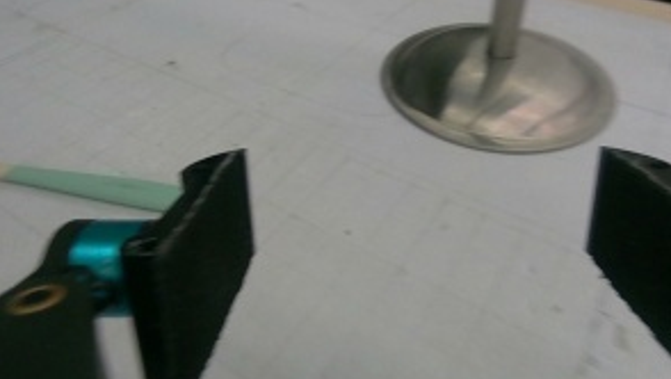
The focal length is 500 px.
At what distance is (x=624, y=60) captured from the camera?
0.33 meters

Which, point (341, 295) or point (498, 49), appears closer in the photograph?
point (341, 295)

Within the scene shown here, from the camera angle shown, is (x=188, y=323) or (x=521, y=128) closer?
(x=188, y=323)

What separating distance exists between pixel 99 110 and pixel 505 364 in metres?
0.27

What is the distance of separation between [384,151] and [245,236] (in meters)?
0.18

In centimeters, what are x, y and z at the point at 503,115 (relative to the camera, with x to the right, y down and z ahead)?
(9.6, -4.3, 27.7)

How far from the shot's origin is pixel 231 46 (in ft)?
1.18

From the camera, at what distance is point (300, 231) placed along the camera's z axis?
0.761ft

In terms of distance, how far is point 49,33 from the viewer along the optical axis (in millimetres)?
384

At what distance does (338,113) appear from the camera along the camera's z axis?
29.5 cm

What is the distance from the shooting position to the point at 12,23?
0.40 metres

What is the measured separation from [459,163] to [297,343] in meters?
0.13

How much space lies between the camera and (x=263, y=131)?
28.6 cm

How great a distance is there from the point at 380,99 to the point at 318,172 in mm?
74

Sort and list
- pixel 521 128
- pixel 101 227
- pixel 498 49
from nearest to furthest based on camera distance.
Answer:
pixel 101 227, pixel 521 128, pixel 498 49

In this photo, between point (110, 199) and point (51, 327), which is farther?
point (110, 199)

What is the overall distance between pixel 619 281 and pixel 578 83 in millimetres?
240

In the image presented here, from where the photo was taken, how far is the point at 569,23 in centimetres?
36.5

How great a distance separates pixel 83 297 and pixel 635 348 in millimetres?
193

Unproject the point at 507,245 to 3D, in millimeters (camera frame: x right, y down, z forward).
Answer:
(78, 25, 220)

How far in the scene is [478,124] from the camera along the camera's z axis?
0.898 ft

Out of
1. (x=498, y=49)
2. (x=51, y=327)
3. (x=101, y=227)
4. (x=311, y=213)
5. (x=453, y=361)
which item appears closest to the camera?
(x=51, y=327)

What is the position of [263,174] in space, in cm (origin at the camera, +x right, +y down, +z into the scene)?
(-3.7, -0.8, 26.1)
